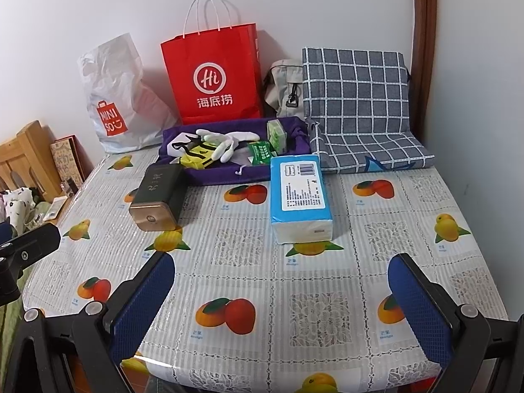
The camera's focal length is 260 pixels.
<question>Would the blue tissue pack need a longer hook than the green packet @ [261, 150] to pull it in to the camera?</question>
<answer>No.</answer>
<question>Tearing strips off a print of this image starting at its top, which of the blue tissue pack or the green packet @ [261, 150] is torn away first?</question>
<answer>The green packet.</answer>
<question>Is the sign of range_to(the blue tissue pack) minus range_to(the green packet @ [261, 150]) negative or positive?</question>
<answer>Negative.</answer>
